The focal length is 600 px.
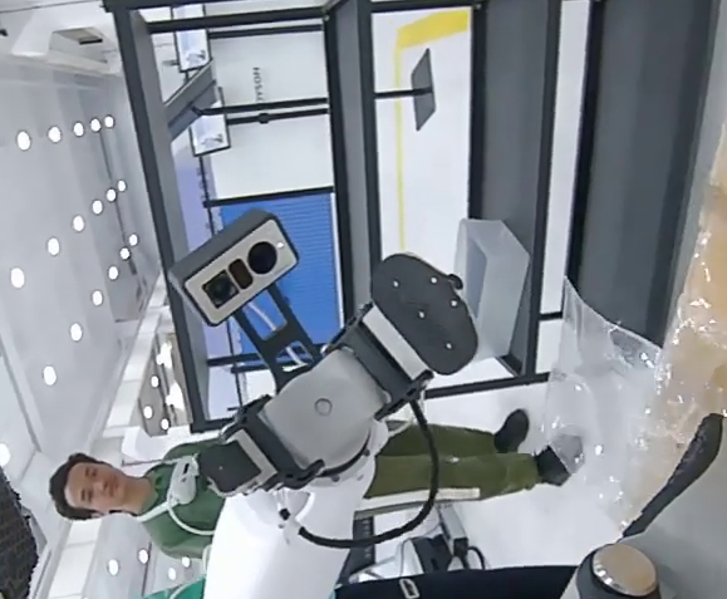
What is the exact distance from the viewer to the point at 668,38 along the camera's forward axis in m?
1.255

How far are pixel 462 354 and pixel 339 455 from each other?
3.57 inches

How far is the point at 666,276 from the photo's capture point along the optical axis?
1.311 metres

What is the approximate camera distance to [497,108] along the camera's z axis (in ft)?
4.319

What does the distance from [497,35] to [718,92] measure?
0.442 m

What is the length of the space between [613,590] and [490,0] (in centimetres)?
141.3

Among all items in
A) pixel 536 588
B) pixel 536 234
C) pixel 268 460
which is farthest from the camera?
pixel 536 234

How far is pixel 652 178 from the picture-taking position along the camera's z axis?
132.4 cm

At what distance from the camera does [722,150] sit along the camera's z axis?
0.105m

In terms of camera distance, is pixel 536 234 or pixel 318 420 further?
pixel 536 234

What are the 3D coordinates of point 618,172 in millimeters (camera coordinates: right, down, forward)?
(564, -279, 1427)

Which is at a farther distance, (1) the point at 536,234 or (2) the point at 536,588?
(1) the point at 536,234

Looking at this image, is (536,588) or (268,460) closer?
(268,460)

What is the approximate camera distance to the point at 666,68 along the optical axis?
4.167 feet

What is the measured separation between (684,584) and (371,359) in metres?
0.229

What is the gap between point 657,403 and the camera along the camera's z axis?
0.129m

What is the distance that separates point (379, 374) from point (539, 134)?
0.953 m

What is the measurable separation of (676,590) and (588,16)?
163.0 centimetres

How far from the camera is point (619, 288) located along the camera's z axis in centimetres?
144.0

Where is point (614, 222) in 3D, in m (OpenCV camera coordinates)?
(0.568, -0.170, 1.448)

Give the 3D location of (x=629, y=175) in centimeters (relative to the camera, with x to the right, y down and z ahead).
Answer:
(57.4, -26.6, 138.8)

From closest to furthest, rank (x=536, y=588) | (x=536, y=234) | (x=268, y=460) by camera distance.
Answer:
(x=268, y=460) < (x=536, y=588) < (x=536, y=234)

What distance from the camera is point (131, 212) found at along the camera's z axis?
616.9cm
